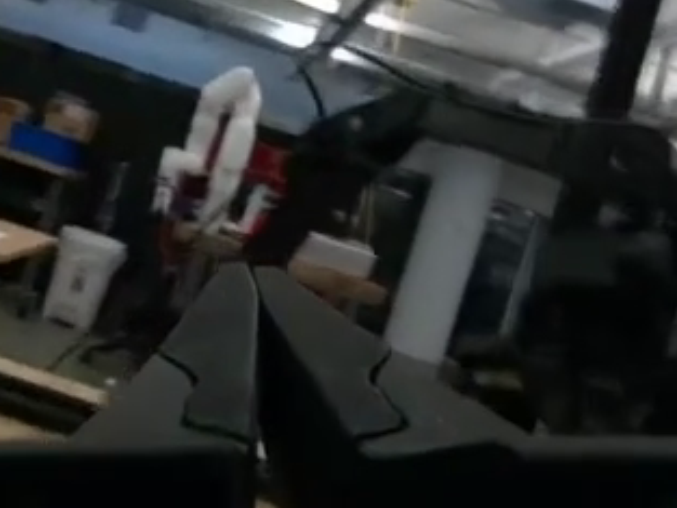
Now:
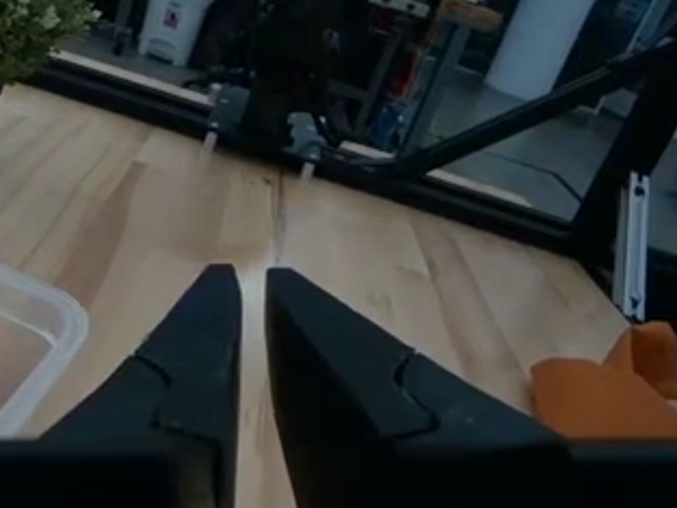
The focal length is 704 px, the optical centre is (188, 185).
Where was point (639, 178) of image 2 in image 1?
hidden
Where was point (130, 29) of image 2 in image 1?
[36, 292]
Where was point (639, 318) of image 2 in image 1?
out of view
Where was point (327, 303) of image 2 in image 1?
on the gripper
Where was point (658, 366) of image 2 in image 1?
out of view
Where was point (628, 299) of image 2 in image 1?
out of view
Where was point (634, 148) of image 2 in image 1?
hidden
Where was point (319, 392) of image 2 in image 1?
on the gripper
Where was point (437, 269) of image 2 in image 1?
out of view
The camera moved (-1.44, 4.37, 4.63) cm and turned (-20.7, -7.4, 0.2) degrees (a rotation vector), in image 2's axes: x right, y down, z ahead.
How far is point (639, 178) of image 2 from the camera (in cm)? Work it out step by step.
In image 1: hidden, so can't triangulate
Estimated depth ≈ 74.7 cm
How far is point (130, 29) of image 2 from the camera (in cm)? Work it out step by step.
In image 1: (36, 292)
Lens distortion: small
Without the rotation = (36, 292) rotated by (20.7, 7.4, -0.2) degrees = (129, 35)
Parallax in y = 35 − 29 = 6 px, too small to triangulate
Estimated depth ≈ 508.3 cm
